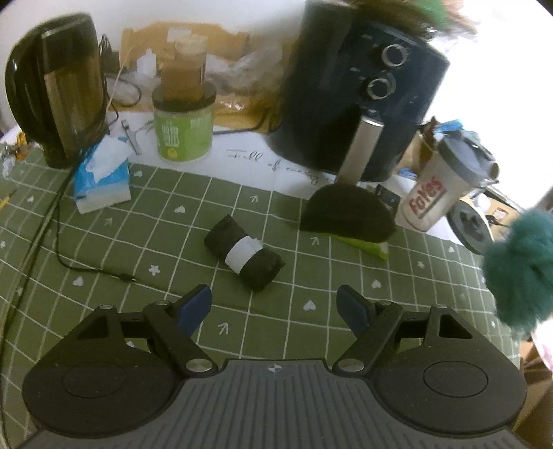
Measured across, the black wedge sponge at (348, 211) comes to 7.0 cm.
As far as I can tell, the black wedge sponge at (348, 211) is 31.3 cm from the camera.
The green jar at (183, 123) has a depth from the camera of 31.5 cm.
